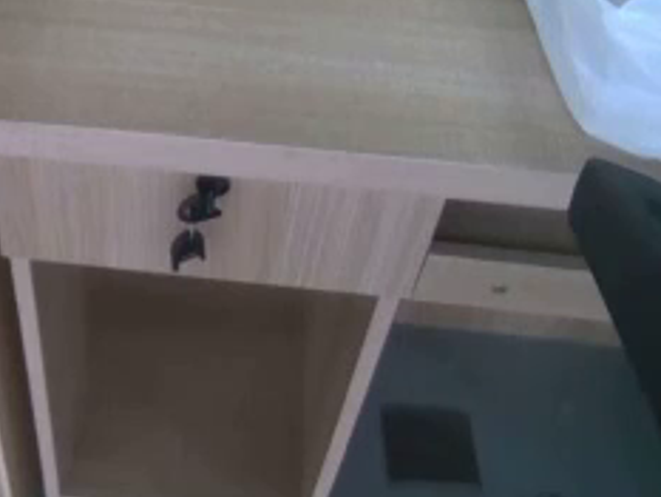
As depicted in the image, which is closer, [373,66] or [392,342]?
[373,66]

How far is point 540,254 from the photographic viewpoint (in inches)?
23.67

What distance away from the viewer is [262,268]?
58.6cm

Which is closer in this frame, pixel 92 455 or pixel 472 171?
pixel 472 171

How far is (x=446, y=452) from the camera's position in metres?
1.063

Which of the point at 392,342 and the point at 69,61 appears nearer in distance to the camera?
the point at 69,61

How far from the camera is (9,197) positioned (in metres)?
0.525

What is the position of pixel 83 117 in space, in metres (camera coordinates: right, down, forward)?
(-0.132, -0.070, 0.484)

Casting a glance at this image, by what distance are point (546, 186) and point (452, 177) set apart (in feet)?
0.161

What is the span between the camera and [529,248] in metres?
0.605

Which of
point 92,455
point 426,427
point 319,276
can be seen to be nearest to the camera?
point 319,276

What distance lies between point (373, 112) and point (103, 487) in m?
0.501

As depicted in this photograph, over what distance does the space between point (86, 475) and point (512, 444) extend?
18.94 inches

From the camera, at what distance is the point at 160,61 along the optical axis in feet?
1.722

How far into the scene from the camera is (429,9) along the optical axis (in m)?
0.595

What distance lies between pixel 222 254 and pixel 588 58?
0.743 feet

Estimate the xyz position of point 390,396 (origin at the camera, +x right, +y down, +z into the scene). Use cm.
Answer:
(6.1, 16.8, 109.0)

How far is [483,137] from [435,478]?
0.595 meters

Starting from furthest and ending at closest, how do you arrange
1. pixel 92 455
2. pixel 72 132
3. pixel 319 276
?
pixel 92 455, pixel 319 276, pixel 72 132

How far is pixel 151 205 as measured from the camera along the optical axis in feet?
1.758

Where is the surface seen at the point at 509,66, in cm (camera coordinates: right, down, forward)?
(9.9, -10.5, 57.4)

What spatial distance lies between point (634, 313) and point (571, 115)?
44.8 centimetres

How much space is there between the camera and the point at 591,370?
3.831ft
